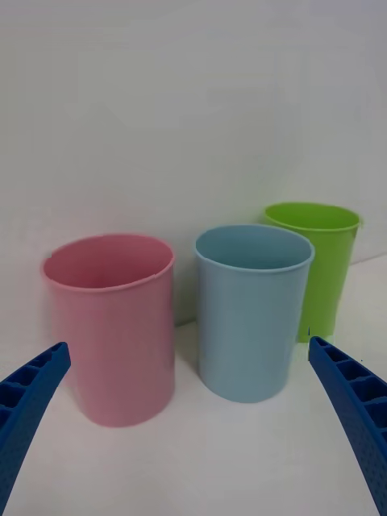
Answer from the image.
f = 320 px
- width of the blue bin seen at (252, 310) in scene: 5.6 inches
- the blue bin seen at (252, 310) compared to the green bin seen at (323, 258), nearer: the blue bin
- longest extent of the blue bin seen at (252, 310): 10.6 inches
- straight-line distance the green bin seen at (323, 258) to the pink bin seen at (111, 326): 13.6 inches
